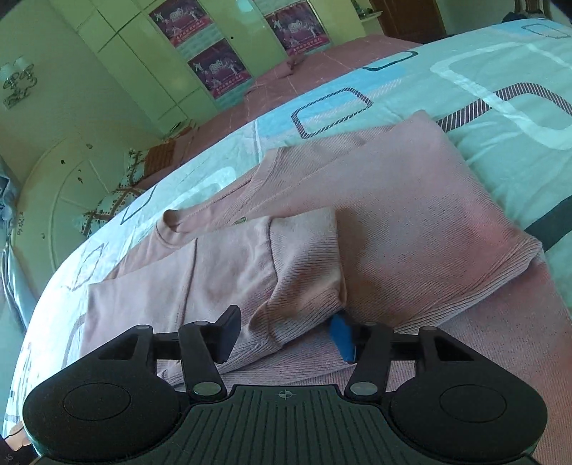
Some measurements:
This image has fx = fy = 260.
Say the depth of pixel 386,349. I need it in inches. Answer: 3.0 inches
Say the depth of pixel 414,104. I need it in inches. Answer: 9.8 inches
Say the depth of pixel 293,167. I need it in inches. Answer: 10.6 inches
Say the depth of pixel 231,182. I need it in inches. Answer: 13.2 inches
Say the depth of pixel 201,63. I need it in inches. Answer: 70.3 inches
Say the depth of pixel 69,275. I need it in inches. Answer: 20.6 inches
